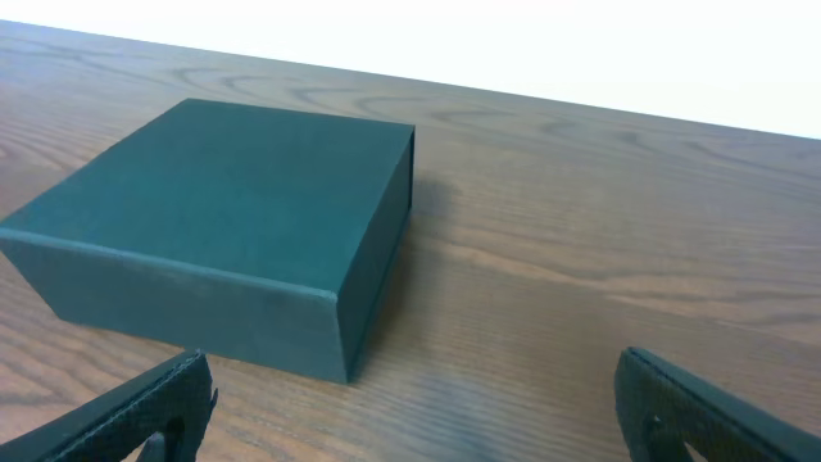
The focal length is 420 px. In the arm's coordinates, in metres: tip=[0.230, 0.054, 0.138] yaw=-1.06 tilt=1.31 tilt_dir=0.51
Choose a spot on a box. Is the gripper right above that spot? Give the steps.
Box: at (212, 243)
Spot straight below the gripper: below the image
Gap right in the image ≈ -0.102 m
Gap up in the image ≈ 0.110 m
Image right, in the arm's axes = (cos(yaw), sin(yaw)) = (cos(-1.06), sin(-1.06)) = (0.489, -0.872)
Image up, in the arm's axes = (-sin(yaw), cos(yaw)) = (0.872, 0.489)
Move = gap right × image right + gap up × image up = -0.102 × (0.489, -0.872) + 0.110 × (0.872, 0.489) = (0.046, 0.143) m
New position = tip + move = (0.230, 0.054) + (0.046, 0.143) = (0.276, 0.197) m
Length of the move = √(0.046² + 0.143²) = 0.150 m
Lined up (within 0.02 m)? 0.150 ≥ 0.02, so no
